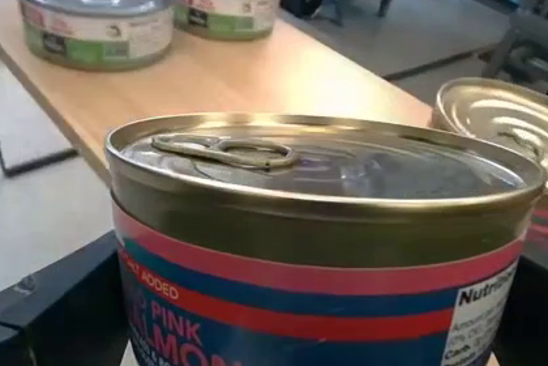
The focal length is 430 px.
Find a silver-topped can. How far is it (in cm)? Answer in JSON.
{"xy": [97, 12], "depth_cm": 21.3}
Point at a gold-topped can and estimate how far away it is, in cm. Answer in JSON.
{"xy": [488, 109], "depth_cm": 18.9}
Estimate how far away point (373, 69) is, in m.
2.52
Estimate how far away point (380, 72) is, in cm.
251.2
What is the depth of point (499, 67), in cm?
259.2
